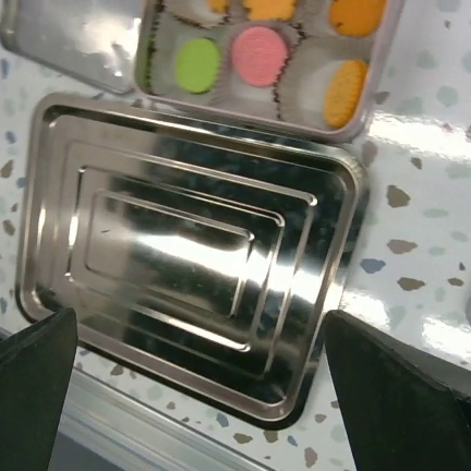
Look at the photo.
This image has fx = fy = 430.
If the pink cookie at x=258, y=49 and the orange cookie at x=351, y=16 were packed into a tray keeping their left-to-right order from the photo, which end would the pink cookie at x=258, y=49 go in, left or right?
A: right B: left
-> B
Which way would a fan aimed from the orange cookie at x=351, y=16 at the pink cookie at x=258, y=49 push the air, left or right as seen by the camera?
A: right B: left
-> B
